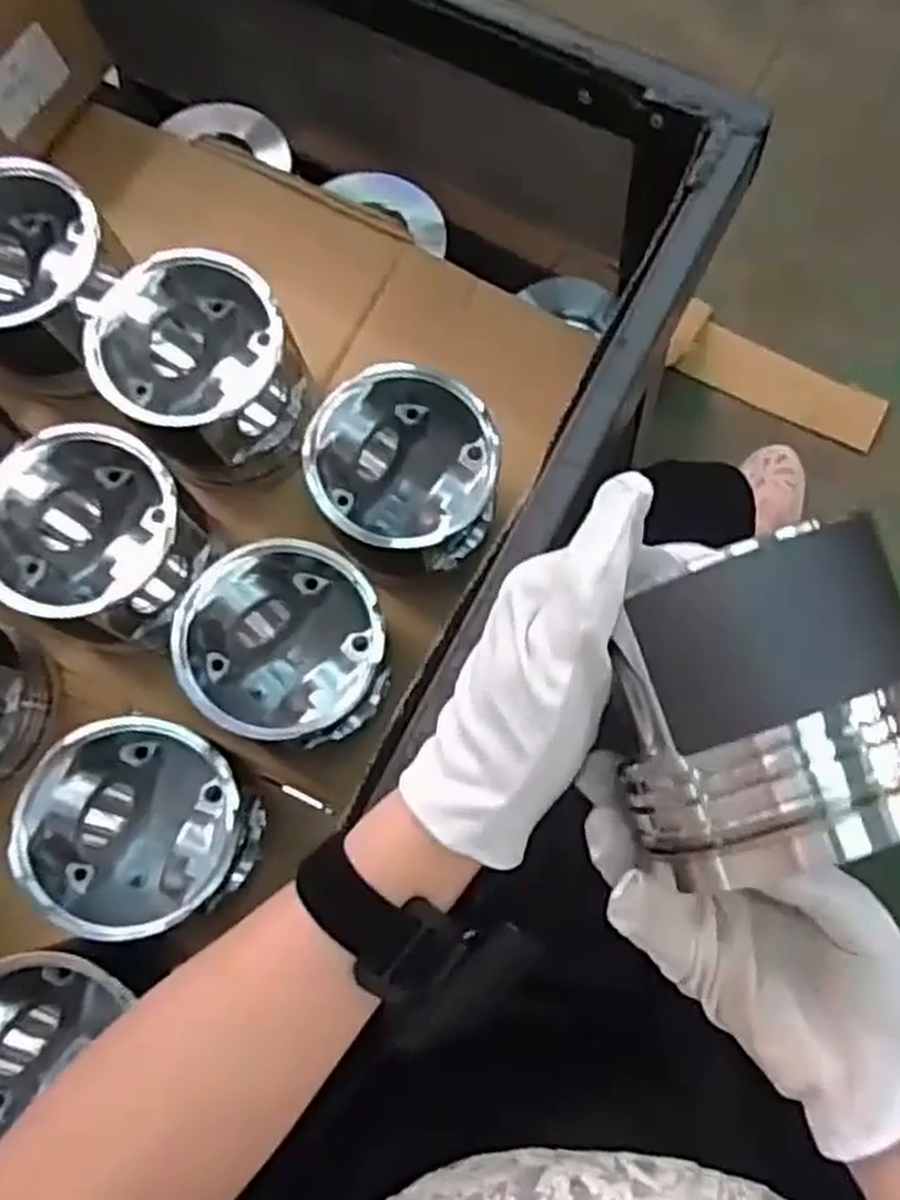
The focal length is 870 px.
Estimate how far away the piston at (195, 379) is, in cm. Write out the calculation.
Opposite edges: (201, 248), (201, 476)
Real size ≈ 14.5 cm
Size in the image = 476 − 248 = 228 px
Depth = focal length × real size ÷ size in the image = 870 × 14.5 ÷ 228 = 55.3 cm
